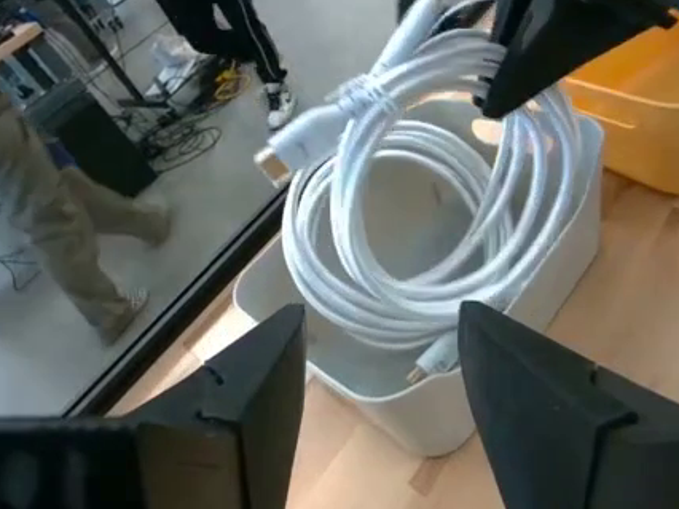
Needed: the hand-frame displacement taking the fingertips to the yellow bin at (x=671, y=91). right: 24.0 cm, up: 2.3 cm, forward: 29.8 cm
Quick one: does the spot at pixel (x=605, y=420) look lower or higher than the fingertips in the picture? lower
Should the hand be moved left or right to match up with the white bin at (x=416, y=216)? right
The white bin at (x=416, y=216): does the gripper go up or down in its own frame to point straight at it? down
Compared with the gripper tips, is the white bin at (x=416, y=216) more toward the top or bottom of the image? top
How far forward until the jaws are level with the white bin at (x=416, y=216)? about 26.8 cm
